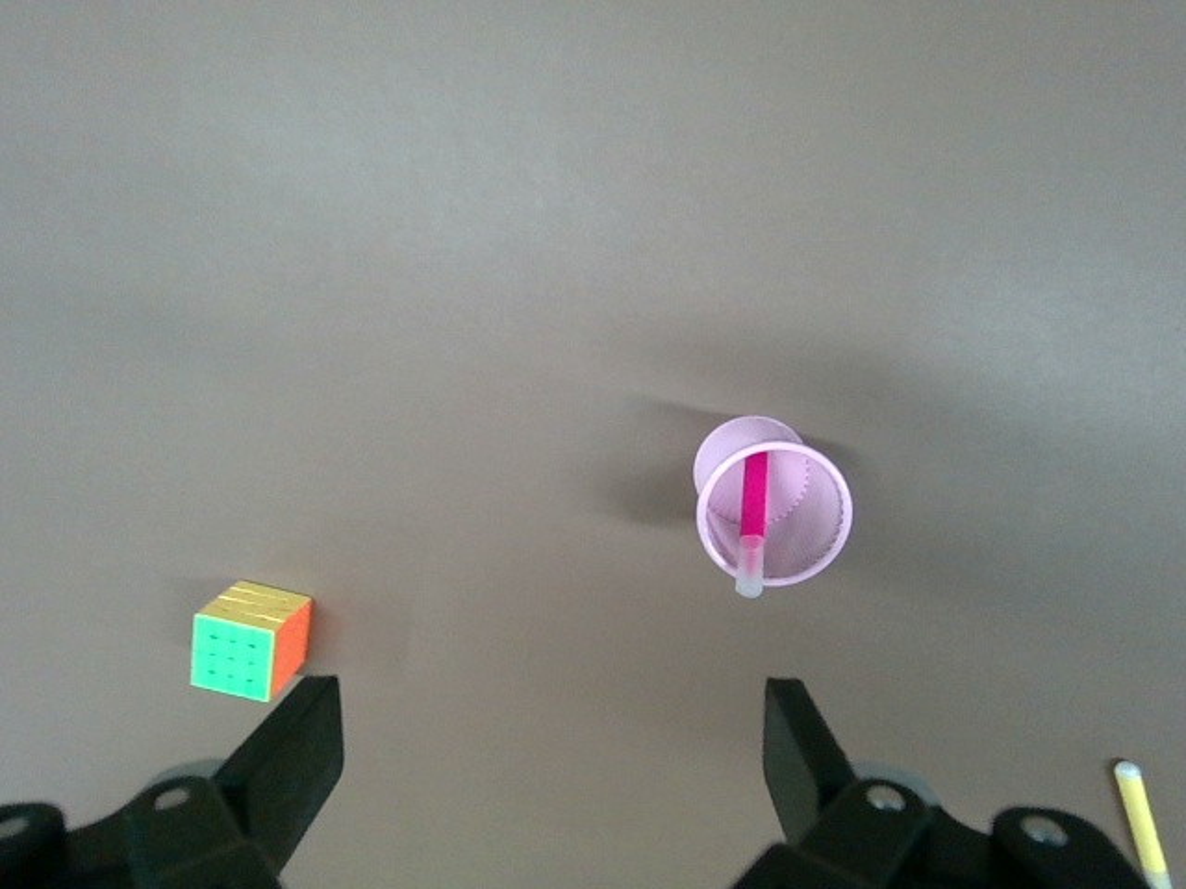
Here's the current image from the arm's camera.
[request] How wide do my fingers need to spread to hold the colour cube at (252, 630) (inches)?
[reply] around 3.2 inches
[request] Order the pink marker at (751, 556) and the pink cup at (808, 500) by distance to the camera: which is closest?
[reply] the pink marker
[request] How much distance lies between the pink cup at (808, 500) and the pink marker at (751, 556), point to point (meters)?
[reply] around 0.090 meters
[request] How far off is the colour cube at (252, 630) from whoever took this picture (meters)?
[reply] around 0.512 meters
